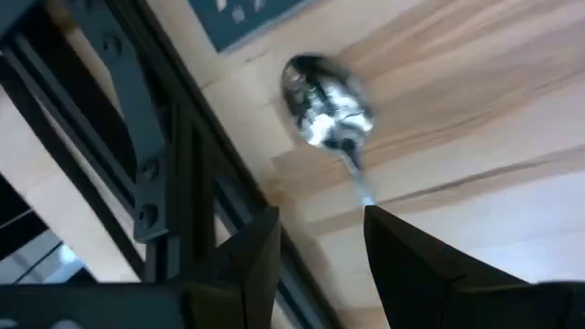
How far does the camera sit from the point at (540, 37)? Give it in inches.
Roughly 5 inches from the viewpoint.
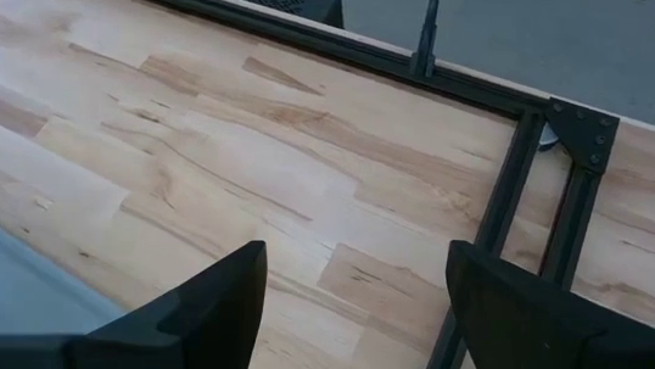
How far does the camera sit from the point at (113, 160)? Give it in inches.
Roughly 16 inches from the viewpoint.
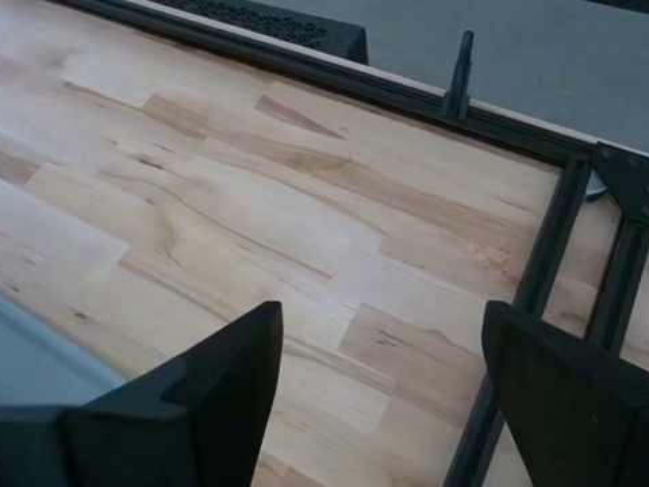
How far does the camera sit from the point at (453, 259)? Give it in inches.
Roughly 14 inches from the viewpoint.
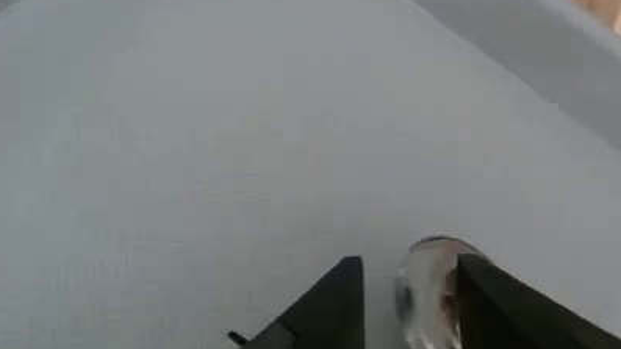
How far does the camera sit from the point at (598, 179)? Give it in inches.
Roughly 6 inches from the viewpoint.
